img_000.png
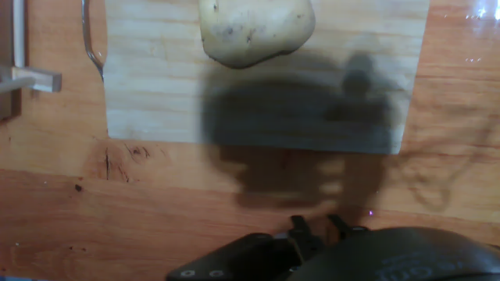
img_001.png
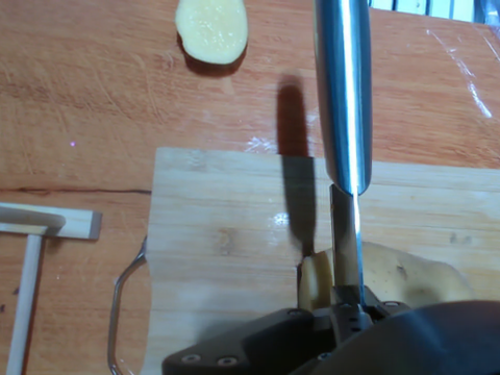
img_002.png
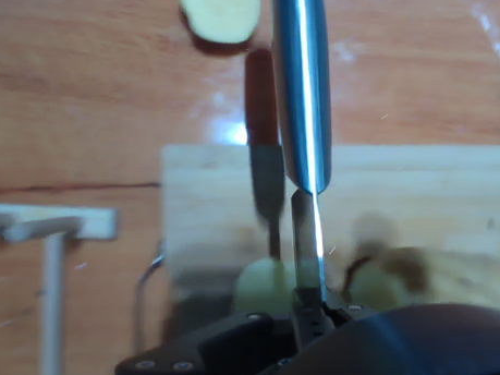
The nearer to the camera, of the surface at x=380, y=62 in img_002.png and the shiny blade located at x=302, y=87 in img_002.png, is the shiny blade located at x=302, y=87 in img_002.png.
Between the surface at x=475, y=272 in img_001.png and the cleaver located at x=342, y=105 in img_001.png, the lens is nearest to the cleaver located at x=342, y=105 in img_001.png.
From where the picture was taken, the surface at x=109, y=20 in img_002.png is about 13 inches away.
